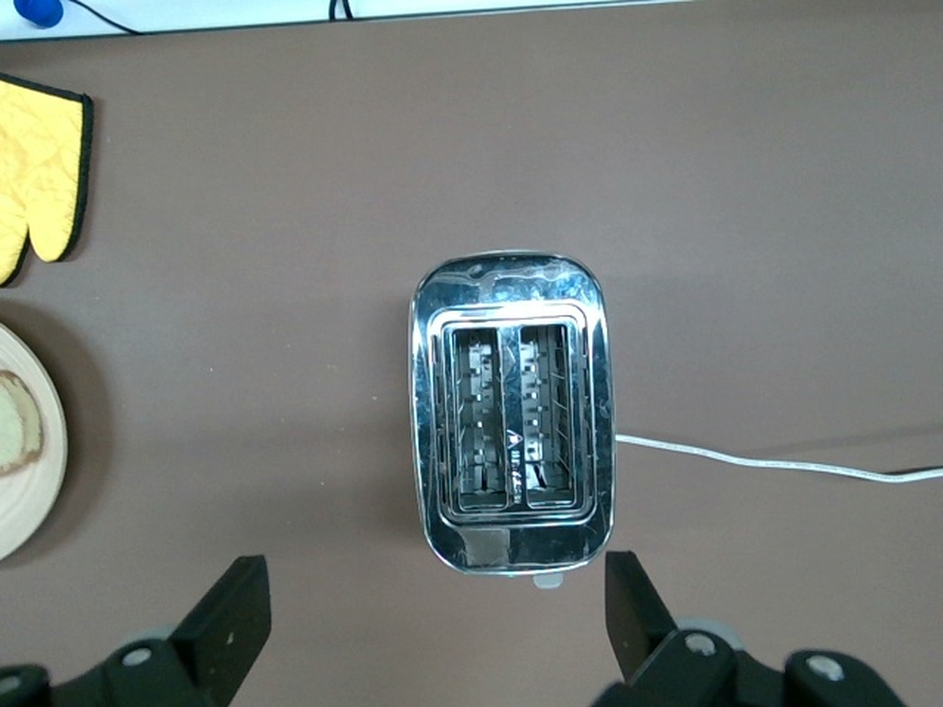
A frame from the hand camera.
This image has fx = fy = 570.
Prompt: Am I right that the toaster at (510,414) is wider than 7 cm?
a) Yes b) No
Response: a

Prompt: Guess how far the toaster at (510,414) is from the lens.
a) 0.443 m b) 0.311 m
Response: a

